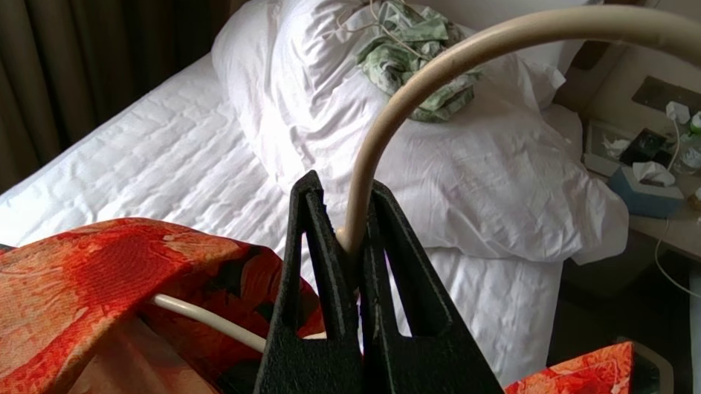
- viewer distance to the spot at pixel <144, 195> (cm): 105.8
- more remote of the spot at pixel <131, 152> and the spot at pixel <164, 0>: spot at pixel <164, 0>
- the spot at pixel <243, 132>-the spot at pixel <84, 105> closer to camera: spot at pixel <243, 132>
